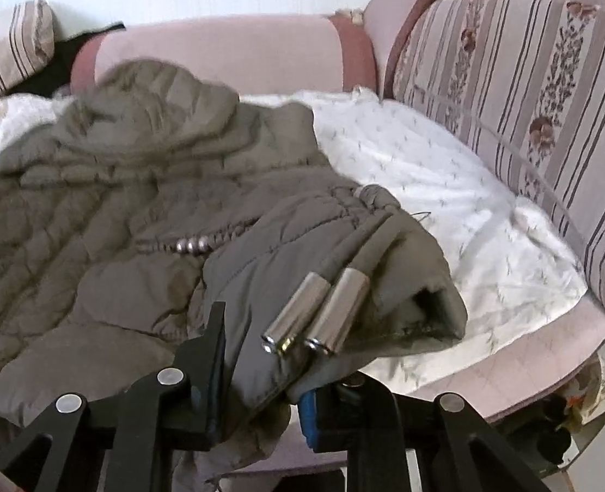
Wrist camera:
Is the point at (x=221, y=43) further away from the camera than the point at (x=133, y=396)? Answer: yep
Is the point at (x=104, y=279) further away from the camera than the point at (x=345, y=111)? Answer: nope
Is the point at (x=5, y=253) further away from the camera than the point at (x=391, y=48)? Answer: nope
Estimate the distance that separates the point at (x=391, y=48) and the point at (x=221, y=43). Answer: 42.8 centimetres
